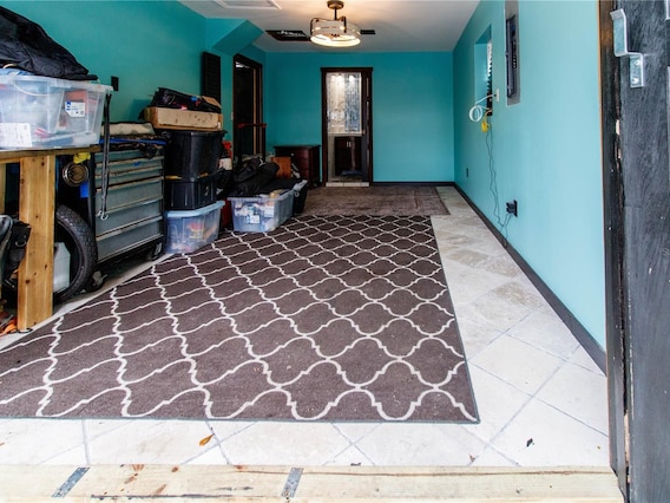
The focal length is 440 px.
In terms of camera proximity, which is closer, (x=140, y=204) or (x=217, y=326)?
(x=217, y=326)

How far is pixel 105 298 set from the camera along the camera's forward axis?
2.45 metres

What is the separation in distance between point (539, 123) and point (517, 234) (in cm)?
83

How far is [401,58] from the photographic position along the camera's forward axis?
750cm

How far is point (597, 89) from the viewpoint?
173 centimetres

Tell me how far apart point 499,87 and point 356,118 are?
5.10m

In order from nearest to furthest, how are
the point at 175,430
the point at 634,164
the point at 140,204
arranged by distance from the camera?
the point at 634,164 → the point at 175,430 → the point at 140,204

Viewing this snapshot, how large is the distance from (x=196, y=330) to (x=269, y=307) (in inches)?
16.5

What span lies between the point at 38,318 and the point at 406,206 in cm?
429

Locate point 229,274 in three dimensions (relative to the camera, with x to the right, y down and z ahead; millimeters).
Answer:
(-698, 152, 2891)

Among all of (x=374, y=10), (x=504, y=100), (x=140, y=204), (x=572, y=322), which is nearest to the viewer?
(x=572, y=322)

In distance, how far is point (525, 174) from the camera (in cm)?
286

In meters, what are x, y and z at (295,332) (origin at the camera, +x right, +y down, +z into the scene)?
(-0.18, 0.37, 2.02)

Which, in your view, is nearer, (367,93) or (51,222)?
(51,222)

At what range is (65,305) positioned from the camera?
2.32 meters

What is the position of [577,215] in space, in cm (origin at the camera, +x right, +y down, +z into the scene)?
(107, -16, 196)

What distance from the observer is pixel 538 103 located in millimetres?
2542

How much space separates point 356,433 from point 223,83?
508 cm

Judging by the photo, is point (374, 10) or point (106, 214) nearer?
point (106, 214)

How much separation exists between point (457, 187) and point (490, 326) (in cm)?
544

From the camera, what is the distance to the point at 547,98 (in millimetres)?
2360

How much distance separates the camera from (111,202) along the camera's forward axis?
2559 mm

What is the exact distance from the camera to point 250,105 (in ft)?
22.6
